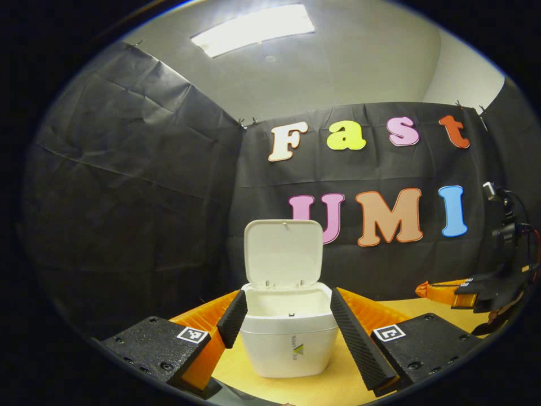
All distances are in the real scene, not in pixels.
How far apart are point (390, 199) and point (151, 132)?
112.0cm

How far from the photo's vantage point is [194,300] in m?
0.708

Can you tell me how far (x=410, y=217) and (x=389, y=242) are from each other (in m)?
0.177

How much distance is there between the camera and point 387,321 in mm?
67

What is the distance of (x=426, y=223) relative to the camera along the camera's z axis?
0.611 meters

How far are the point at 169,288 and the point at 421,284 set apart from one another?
47.30 inches

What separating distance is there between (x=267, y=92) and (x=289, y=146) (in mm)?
1333

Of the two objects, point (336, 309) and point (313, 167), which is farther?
point (313, 167)

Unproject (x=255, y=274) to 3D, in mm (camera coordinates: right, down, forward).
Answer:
(-43, 213, 436)

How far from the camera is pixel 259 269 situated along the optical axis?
17.12 inches

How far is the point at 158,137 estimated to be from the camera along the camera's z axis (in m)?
0.580

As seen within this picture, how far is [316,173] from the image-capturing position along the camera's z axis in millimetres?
958

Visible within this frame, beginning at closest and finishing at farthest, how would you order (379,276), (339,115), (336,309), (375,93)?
(336,309) → (379,276) → (339,115) → (375,93)

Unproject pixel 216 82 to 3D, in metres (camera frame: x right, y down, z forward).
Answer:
(-0.697, -1.620, 1.595)

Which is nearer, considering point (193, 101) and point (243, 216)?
point (193, 101)

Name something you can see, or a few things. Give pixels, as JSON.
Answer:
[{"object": "bin", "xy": [289, 338]}]

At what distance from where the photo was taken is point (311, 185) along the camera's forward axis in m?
0.964

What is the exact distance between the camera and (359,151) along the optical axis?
0.847m
